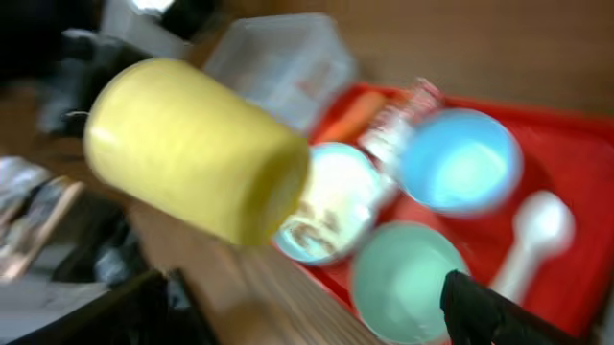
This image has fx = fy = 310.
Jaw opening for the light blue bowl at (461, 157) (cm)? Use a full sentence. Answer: To fit around the light blue bowl at (461, 157), the fingers should spread 11.8 centimeters.
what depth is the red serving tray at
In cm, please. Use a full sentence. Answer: The distance from the camera to the red serving tray is 31.9 centimeters.
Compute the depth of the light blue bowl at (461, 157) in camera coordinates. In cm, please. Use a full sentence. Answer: The distance between the camera and the light blue bowl at (461, 157) comes out to 37.4 centimeters.
